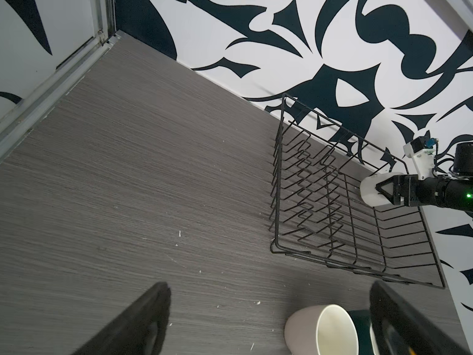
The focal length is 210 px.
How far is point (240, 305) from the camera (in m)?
0.349
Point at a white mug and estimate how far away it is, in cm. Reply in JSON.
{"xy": [314, 344], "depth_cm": 28.2}
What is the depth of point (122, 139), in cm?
36.9
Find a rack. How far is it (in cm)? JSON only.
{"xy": [333, 231], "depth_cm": 52.6}
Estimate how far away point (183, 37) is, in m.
0.498
